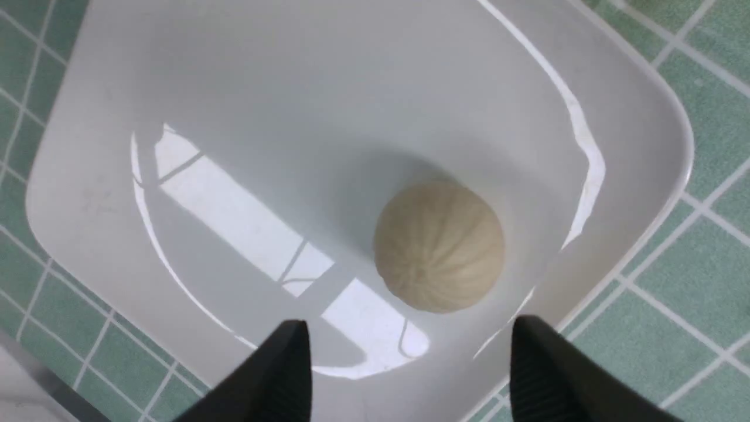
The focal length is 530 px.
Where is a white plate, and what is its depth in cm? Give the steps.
Position in the image: (254, 115)
Edge pixels: (28, 210), (668, 210)
Size in the image = 668 − 28 = 640 px
Real size ≈ 30.5 cm
Depth = focal length × real size ÷ size in the image = 530 × 30.5 ÷ 640 = 25.3 cm
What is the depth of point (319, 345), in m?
0.28
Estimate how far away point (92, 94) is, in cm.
26.2
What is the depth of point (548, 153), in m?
0.22
